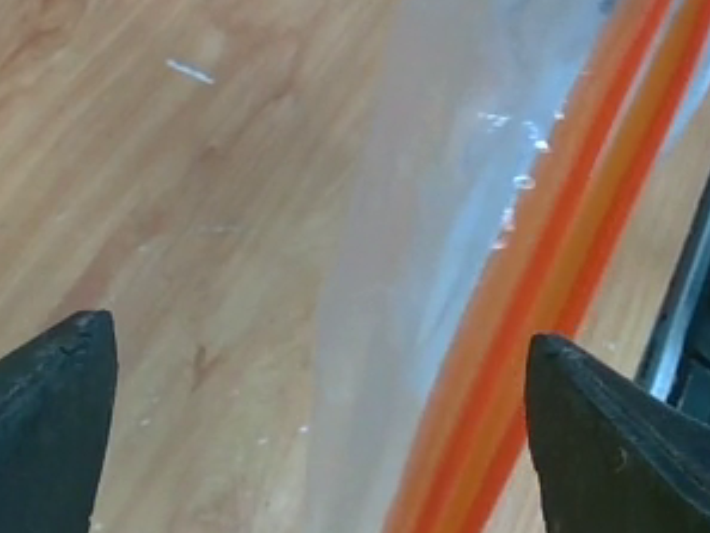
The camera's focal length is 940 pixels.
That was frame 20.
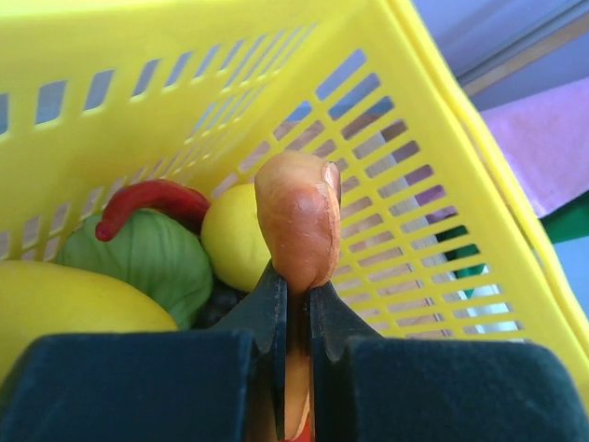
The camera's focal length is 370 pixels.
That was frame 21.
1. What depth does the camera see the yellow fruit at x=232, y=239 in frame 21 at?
Estimated at 24.4 centimetres.
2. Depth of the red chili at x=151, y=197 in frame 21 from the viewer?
About 22.1 centimetres.
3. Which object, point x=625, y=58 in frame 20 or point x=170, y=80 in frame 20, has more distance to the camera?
Point x=170, y=80 in frame 20 is further.
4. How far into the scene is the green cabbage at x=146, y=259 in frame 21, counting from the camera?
Maybe 20.6 centimetres.
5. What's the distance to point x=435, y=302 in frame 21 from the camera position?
The depth is 27.3 centimetres.
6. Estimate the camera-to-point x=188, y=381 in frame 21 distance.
3.2 centimetres.
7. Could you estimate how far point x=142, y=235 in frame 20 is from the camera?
Roughly 44.6 centimetres.
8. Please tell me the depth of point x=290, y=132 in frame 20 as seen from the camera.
49.8 centimetres or so.
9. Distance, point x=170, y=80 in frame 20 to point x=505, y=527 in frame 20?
roughly 28.2 centimetres
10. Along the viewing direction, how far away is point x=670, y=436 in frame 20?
Somewhere near 10.0 centimetres.
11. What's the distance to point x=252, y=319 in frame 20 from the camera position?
It's roughly 45.3 centimetres from the lens.
